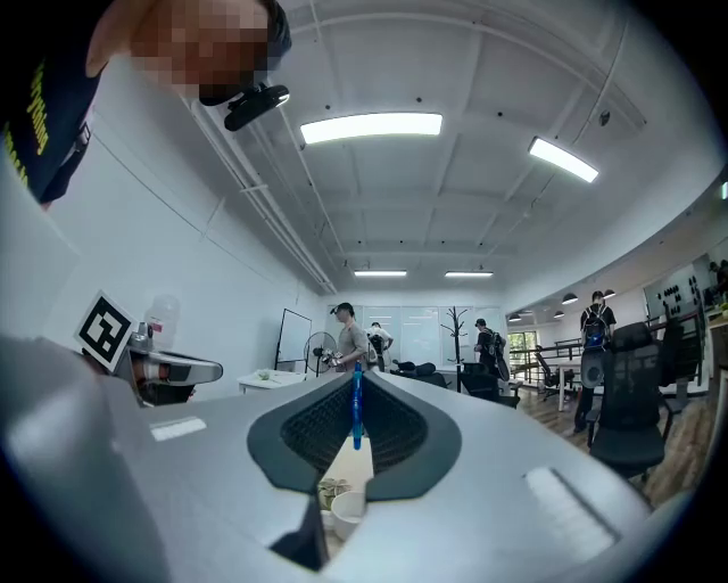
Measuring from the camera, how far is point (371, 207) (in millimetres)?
3030

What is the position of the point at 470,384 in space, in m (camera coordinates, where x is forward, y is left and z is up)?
(1.642, -1.210, -1.087)

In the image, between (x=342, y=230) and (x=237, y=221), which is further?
(x=342, y=230)

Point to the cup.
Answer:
[346,511]

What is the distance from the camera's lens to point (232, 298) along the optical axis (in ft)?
6.59

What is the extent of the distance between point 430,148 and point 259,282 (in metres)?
3.33

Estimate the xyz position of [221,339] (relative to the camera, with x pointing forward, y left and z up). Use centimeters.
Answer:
(176.9, 180.0, -64.2)

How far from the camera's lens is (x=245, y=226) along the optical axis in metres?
2.18

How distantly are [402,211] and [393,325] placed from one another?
2956 millimetres

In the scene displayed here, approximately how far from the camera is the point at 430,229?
3730mm

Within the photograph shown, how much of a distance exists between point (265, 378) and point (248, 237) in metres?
1.99

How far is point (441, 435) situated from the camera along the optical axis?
2.09 inches

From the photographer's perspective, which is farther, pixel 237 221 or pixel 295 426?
pixel 237 221

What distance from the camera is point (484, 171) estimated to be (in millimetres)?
2155

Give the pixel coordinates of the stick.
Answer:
[355, 409]

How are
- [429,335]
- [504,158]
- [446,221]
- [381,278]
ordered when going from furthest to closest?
[381,278] → [429,335] → [446,221] → [504,158]

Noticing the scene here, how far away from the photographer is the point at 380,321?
4.79 meters

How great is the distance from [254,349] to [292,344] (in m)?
0.75

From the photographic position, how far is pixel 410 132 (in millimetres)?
1132
